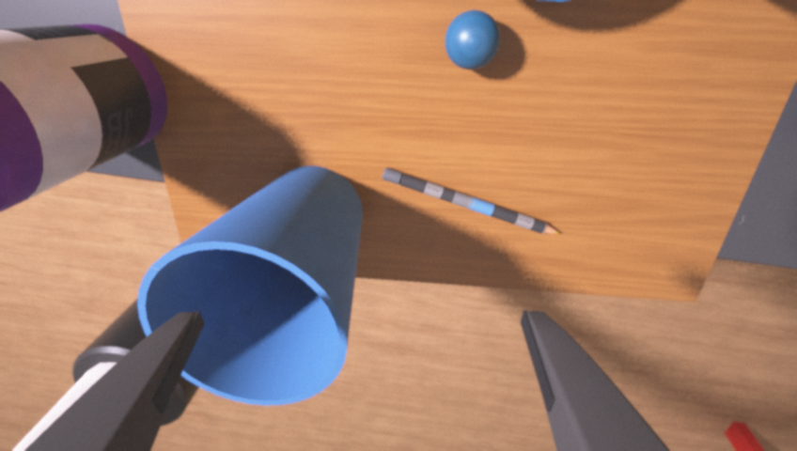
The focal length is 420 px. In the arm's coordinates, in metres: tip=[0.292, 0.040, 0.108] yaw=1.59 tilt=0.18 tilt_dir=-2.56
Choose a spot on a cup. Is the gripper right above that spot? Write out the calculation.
Cup: at (260, 299)
Spot straight below the gripper: (402, 158)
Error right in the image ≈ -0.070 m
Error up in the image ≈ -0.061 m
Image right, in the arm's axes = (cos(yaw), sin(yaw)) = (cos(1.59), sin(1.59)) = (-0.019, 1.000)
Image up, in the arm's axes = (-sin(yaw), cos(yaw)) = (-1.000, -0.019)
Move = error right · image right + error up · image up = -0.070 · (-0.019, 1.000) + (-0.061) · (-1.000, -0.019) = (0.062, -0.069) m
Goal = tip + move = (0.292, 0.040) + (0.062, -0.069) = (0.354, -0.029) m
Distance to move = √(0.062² + (-0.069)²) = 0.093 m
Lined up (within 0.02 m)? 0.093 ≥ 0.02, so no
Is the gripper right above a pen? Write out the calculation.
Pen: at (466, 201)
Spot straight below the gripper: (402, 158)
Error right in the image ≈ 0.038 m
Error up in the image ≈ -0.022 m
Image right, in the arm's axes = (cos(yaw), sin(yaw)) = (cos(1.59), sin(1.59)) = (-0.019, 1.000)
Image up, in the arm's axes = (-sin(yaw), cos(yaw)) = (-1.000, -0.019)
Move = error right · image right + error up · image up = 0.038 · (-0.019, 1.000) + (-0.022) · (-1.000, -0.019) = (0.021, 0.038) m
Goal = tip + move = (0.292, 0.040) + (0.021, 0.038) = (0.313, 0.078) m
Distance to move = √(0.021² + 0.038²) = 0.043 m
Lined up (within 0.02 m)? 0.043 ≥ 0.02, so no
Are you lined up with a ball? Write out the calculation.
Ball: at (472, 39)
Spot straight below the gripper: (402, 158)
Error right in the image ≈ 0.032 m
Error up in the image ≈ 0.064 m
Image right, in the arm's axes = (cos(yaw), sin(yaw)) = (cos(1.59), sin(1.59)) = (-0.019, 1.000)
Image up, in the arm's axes = (-sin(yaw), cos(yaw)) = (-1.000, -0.019)
Move = error right · image right + error up · image up = 0.032 · (-0.019, 1.000) + 0.064 · (-1.000, -0.019) = (-0.065, 0.031) m
Goal = tip + move = (0.292, 0.040) + (-0.065, 0.031) = (0.227, 0.071) m
Distance to move = √((-0.065)² + 0.031²) = 0.072 m
Lined up (within 0.02 m)? 0.072 ≥ 0.02, so no
